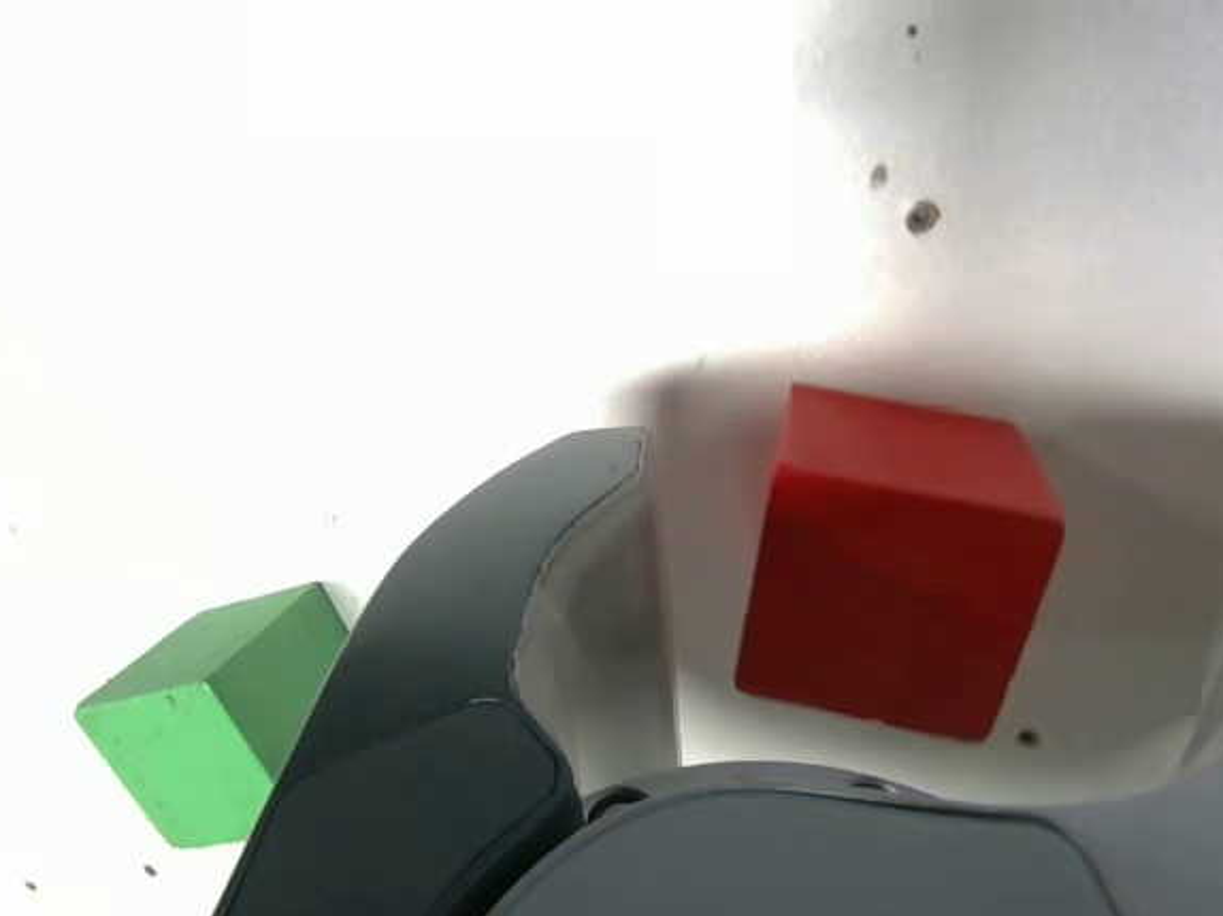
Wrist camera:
distance camera the green cube at (207, 716)
Measure in centimetres.
=> 16.5 cm
what is distance of the red cube at (902, 565) to the camera
Measure in centimetres.
=> 11.5 cm
Does the red cube at (902, 565) measure wider than 1.7 cm across? (Y/N)
=> Y
Compute the norm of the vector from the red cube at (902, 565) to the green cube at (207, 716). Measure in centimetres.
=> 13.7 cm
